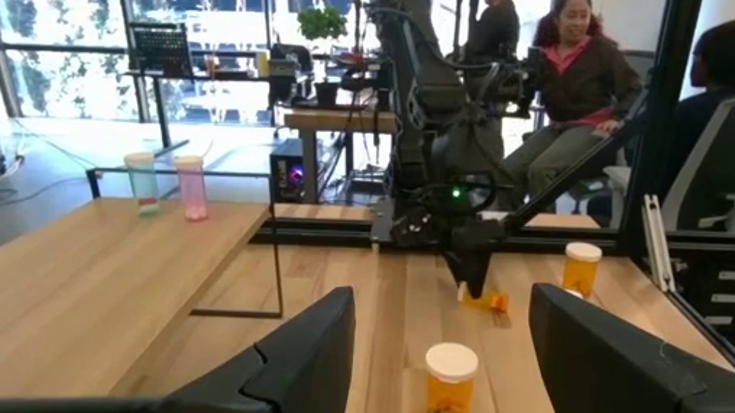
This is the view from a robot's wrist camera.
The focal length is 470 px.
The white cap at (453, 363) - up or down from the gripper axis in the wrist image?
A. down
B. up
A.
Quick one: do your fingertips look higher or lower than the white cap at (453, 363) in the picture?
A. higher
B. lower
A.
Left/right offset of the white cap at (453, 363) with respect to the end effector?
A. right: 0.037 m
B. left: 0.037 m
A.
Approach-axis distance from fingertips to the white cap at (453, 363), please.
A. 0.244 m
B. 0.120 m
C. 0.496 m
A.
